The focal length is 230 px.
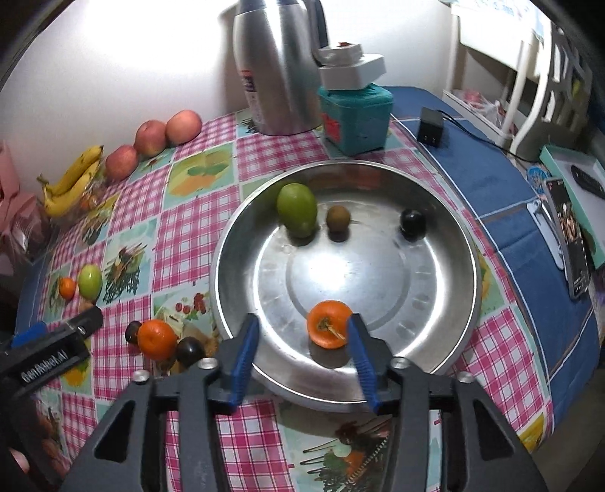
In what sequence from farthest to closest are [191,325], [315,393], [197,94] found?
1. [197,94]
2. [191,325]
3. [315,393]

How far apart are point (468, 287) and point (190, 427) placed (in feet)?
0.669

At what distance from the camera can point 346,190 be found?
0.242 m

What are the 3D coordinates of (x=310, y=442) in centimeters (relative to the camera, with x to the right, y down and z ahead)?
(0.7, 13.9, 13.8)

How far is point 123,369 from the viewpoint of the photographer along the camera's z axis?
183 millimetres

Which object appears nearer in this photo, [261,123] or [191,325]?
[191,325]

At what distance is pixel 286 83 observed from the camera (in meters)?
0.254

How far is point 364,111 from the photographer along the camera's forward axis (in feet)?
0.718

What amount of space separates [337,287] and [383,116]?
215 mm

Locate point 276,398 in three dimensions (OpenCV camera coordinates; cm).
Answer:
(-2.0, 11.1, 16.3)

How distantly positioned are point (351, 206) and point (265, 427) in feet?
0.745

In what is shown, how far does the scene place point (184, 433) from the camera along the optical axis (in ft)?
0.141

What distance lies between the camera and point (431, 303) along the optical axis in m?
0.180

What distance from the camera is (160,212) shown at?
0.928ft

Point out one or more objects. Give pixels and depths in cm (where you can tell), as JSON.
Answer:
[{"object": "green fruit", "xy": [297, 210], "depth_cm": 21.0}, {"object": "teal box", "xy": [356, 114], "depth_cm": 22.2}, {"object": "steel basin", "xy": [446, 235], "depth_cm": 19.0}, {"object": "orange tangerine", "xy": [328, 324], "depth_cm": 15.8}, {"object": "phone", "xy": [571, 231]}, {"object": "small brown fruit", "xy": [337, 218], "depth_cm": 21.4}]

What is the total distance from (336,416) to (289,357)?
0.203 feet

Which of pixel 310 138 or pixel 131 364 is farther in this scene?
pixel 310 138

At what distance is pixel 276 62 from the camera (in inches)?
8.84
